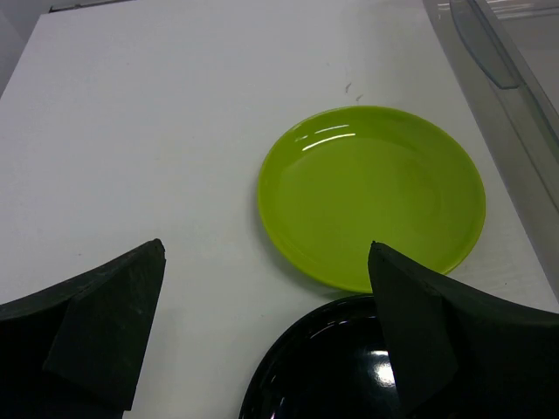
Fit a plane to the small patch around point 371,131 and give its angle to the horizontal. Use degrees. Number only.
27

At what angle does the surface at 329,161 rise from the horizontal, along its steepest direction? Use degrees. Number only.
1

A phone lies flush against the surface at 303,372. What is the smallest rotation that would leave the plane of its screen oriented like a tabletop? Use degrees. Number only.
20

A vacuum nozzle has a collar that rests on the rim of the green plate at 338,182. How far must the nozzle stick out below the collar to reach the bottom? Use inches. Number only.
0.5

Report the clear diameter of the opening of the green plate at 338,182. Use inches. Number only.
5.6

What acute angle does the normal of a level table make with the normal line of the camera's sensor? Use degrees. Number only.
32

